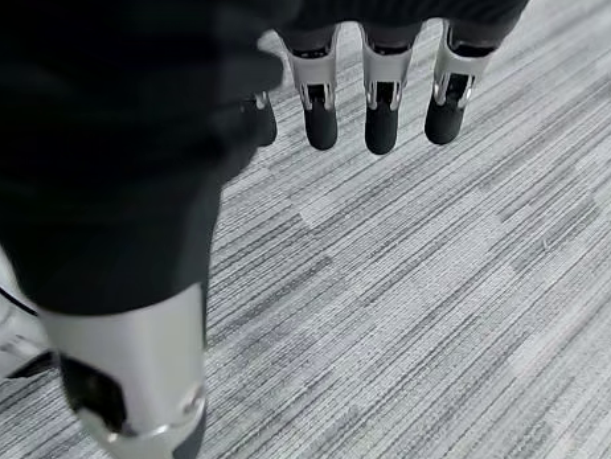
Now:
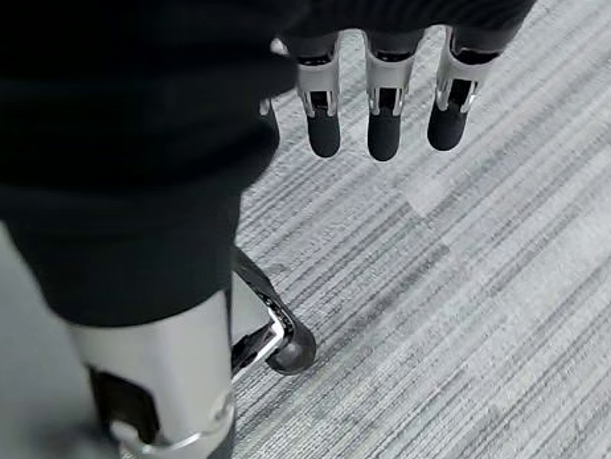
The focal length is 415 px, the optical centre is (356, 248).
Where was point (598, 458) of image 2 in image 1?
[440, 456]
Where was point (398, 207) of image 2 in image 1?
[290, 216]
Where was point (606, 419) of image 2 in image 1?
[450, 422]
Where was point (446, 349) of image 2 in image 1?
[317, 352]
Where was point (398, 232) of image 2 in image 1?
[286, 239]
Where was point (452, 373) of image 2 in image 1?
[320, 374]
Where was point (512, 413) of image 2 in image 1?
[370, 412]
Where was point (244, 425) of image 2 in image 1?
hidden
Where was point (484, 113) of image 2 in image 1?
hidden
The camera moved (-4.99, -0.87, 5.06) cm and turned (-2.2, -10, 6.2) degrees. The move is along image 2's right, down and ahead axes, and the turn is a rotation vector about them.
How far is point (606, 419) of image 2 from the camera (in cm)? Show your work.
Same point in image 1: (450, 422)
Lens distortion: small
Without the rotation = (450, 422) rotated by (2.2, 10, -6.2) degrees = (547, 398)
Disparity in x = 547 - 606 = -59 px
Pixels from centre = 547 - 356 = 191 px
Depth = (focal length * move right - pixels from centre * move ahead) / disparity = (415 * (-4.99) - 191 * 5.06) / (-59) = (-2070.85 - 966.46) / (-59) = -3037.31 / (-59) = 51.5 cm
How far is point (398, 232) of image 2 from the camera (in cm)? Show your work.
Same point in image 1: (286, 239)
Lens distortion: small
Without the rotation = (286, 239) rotated by (2.2, 10, -6.2) degrees = (358, 227)
Disparity in x = 358 - 398 = -40 px
Pixels from centre = 358 - 356 = 2 px
Depth = (focal length * move right - pixels from centre * move ahead) / disparity = (415 * (-4.99) - 2 * 5.06) / (-40) = (-2070.85 - 10.12) / (-40) = -2080.97 / (-40) = 52.0 cm
